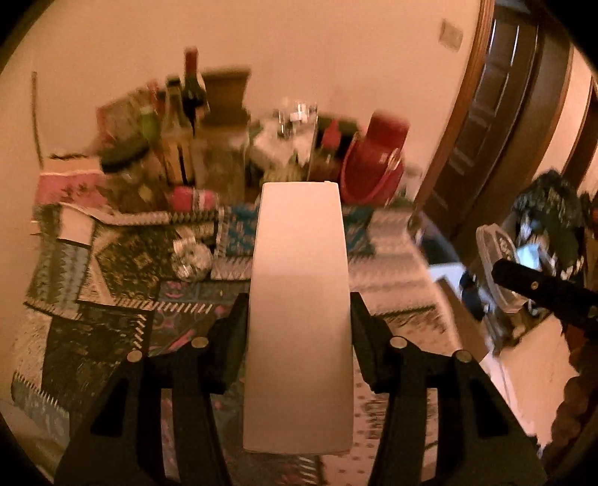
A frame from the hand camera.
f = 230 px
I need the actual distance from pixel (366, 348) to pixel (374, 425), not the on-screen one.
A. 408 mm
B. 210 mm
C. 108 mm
B
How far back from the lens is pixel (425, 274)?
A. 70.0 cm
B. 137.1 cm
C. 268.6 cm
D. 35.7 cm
D
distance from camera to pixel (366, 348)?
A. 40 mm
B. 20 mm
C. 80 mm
C
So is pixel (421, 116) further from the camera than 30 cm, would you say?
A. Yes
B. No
A
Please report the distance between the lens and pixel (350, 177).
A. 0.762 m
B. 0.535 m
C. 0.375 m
C
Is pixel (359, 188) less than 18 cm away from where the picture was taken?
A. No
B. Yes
A
